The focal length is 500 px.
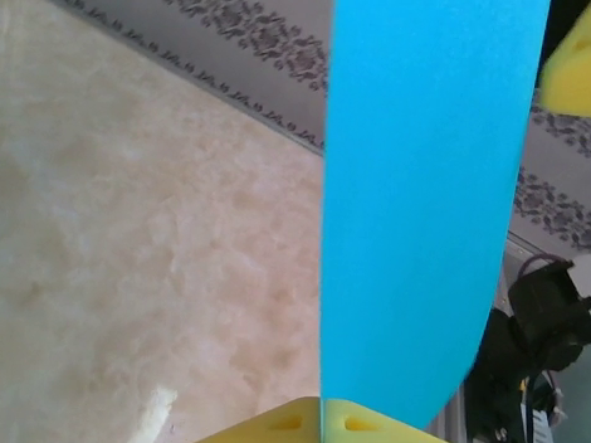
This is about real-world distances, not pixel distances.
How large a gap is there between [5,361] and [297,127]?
0.536m

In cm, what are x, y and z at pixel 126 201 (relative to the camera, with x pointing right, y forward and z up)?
(-16.3, 48.8, 1.8)

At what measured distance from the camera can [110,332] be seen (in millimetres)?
391

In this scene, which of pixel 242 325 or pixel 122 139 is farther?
pixel 122 139

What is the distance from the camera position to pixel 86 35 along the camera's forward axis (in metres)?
0.637

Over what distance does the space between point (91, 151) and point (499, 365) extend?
48.2 cm

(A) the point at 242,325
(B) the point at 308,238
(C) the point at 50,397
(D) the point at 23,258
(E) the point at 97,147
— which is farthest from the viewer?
(B) the point at 308,238

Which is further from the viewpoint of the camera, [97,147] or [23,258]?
[97,147]

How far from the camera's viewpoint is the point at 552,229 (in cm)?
79.3

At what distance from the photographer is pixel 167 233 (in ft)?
1.591

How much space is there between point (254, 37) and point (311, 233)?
1.035 ft

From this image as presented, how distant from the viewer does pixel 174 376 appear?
38.9 centimetres

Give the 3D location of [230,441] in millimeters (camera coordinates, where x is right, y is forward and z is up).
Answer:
(-10, 73, -33)

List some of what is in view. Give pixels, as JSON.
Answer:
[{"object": "paper", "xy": [423, 178]}]

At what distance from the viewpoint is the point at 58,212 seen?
1.463 ft

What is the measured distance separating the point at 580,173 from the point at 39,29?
757mm

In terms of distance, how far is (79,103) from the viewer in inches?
21.64

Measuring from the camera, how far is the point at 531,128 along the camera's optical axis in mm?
704
